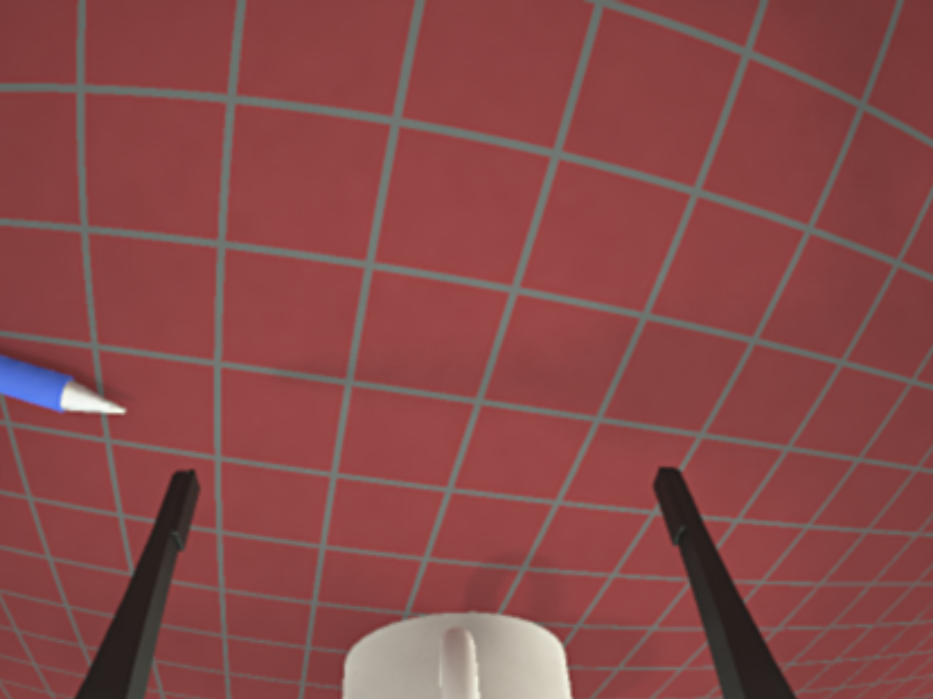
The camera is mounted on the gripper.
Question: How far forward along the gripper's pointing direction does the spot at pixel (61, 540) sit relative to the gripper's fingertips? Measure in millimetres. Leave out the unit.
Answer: 35

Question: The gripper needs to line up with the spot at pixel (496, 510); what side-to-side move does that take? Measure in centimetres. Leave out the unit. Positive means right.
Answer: 2.2

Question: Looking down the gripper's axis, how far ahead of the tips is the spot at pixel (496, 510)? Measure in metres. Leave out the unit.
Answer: 0.034

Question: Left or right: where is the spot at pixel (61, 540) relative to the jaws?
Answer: left

